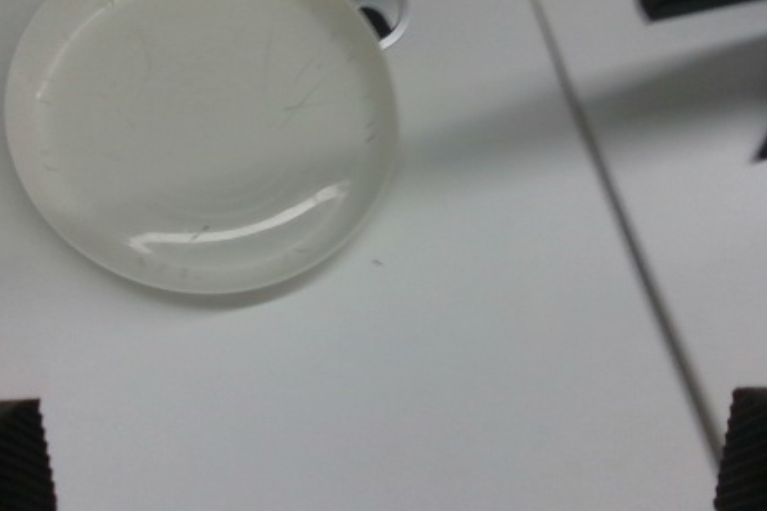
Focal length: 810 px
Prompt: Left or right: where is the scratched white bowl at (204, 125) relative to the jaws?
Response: Left.

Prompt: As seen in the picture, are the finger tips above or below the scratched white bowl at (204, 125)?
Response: Below.

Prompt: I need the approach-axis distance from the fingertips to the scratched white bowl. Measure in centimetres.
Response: 30.2 cm.

